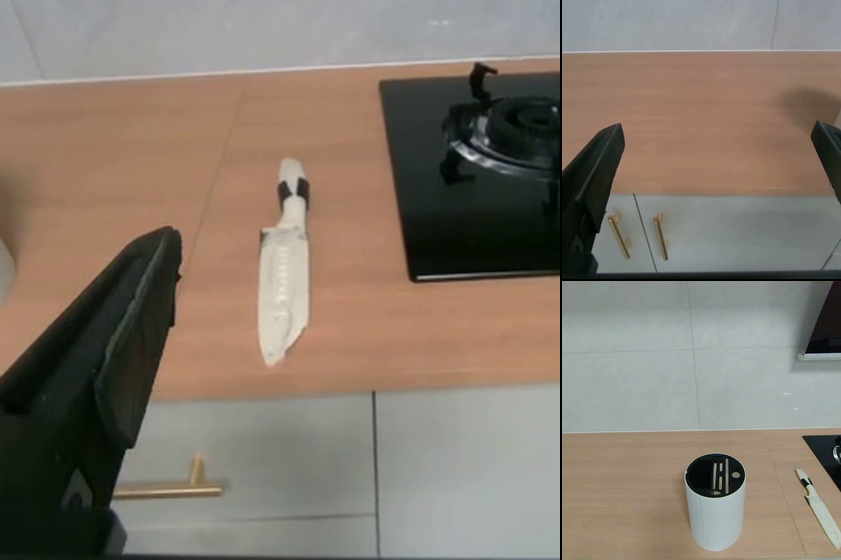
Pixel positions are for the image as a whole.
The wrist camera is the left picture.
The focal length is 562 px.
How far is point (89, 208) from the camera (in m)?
0.56
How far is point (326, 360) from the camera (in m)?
0.41
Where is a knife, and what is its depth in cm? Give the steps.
Location: (281, 269)
Endpoints: (259, 261), (309, 261)
Size in pixels = 309 − 259 = 50 px
Physical size ≈ 4.3 cm
Depth = focal length × physical size ÷ size in pixels = 562 × 4.3 ÷ 50 = 48.3 cm
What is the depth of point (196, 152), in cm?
63.4
